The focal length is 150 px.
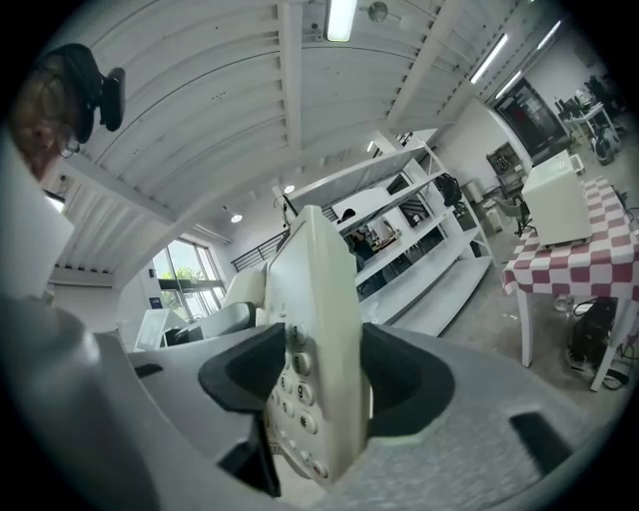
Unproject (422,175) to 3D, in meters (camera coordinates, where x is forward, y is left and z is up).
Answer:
(1.911, -1.545, 1.146)

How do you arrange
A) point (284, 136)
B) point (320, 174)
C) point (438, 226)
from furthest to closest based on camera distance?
point (320, 174) → point (438, 226) → point (284, 136)

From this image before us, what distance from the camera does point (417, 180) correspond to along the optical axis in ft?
6.419

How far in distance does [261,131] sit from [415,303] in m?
2.856

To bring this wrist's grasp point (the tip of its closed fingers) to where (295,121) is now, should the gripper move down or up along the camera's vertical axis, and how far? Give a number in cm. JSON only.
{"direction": "up", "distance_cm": 149.5}

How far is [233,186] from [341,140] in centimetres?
167.8

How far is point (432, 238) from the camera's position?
8.121 feet

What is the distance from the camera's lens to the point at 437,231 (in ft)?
7.739

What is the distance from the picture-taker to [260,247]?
730.9cm

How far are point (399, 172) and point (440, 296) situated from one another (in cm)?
191.4

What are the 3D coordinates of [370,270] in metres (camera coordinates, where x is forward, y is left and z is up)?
(1.134, -0.384, -0.162)

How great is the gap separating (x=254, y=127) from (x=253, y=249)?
259.65 inches

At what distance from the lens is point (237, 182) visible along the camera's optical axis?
5.558ft

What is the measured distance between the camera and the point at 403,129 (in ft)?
7.481

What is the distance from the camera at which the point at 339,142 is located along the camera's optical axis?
1956 mm

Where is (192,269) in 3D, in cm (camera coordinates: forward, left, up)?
(449.6, 471.8, -72.4)

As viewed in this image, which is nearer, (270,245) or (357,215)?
(357,215)

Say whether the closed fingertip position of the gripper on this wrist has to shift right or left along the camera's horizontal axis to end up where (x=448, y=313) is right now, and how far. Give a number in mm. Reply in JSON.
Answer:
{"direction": "right", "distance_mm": 1245}

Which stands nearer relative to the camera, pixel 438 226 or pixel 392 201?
pixel 392 201

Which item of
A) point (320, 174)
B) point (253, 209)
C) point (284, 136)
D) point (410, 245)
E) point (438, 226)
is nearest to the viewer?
point (410, 245)

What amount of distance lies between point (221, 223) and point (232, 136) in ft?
20.642

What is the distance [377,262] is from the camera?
1168mm

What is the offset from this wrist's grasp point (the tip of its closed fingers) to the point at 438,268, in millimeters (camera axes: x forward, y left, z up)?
(1116, -1124, -127)

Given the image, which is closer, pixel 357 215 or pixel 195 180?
pixel 357 215

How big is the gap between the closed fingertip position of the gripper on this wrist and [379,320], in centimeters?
117.7

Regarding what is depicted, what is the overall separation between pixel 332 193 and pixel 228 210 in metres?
6.051

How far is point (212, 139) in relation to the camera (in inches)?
45.46
